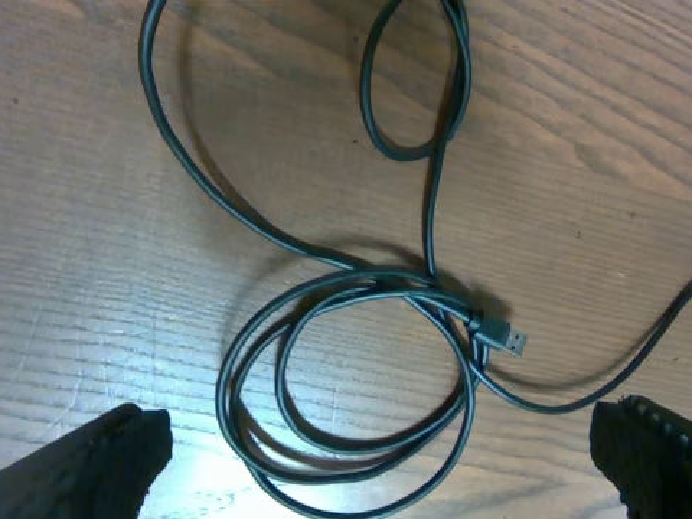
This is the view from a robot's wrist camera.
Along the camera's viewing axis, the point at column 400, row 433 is 241mm out.
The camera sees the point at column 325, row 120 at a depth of 217mm.
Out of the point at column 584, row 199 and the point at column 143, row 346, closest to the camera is the point at column 143, row 346.
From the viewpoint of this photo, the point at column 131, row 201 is 205mm away.
